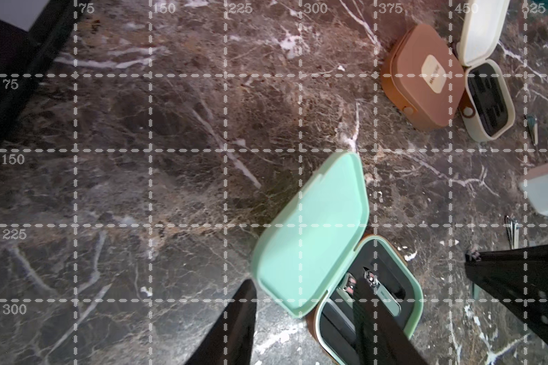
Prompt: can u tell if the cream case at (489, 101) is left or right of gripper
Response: right

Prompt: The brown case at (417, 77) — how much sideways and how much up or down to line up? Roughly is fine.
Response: right by 14 centimeters and up by 5 centimeters

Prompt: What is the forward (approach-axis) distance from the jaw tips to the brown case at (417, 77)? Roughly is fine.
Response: 23 centimeters

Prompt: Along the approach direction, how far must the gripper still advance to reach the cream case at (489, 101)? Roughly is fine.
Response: 30 centimeters

